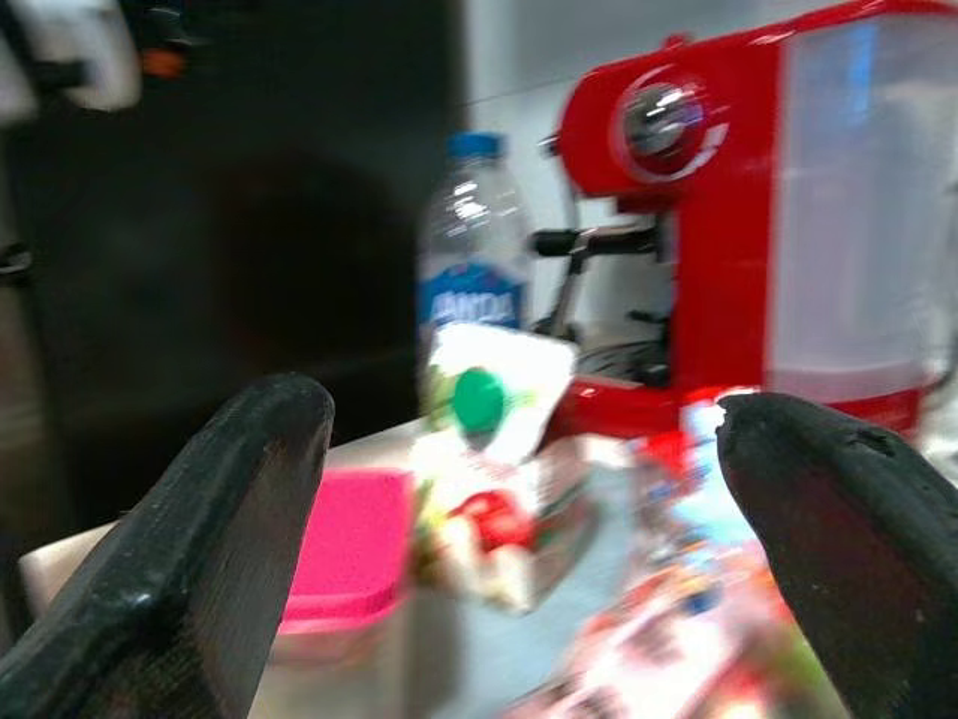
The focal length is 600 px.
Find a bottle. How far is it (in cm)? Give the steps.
Pixel: (473, 258)
Opposite edges: (419, 245), (524, 245)
Apparent span = 524 − 419 = 105 px
Real span ≈ 6.1 cm
Depth = focal length × real span ÷ apparent span = 600 × 6.1 ÷ 105 = 34.9 cm
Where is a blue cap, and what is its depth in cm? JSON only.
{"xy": [464, 146], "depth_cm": 33.8}
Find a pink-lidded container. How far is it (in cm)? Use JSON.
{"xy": [337, 659], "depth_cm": 17.1}
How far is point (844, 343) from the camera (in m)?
0.361
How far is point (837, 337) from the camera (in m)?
0.362
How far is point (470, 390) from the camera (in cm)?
27.0
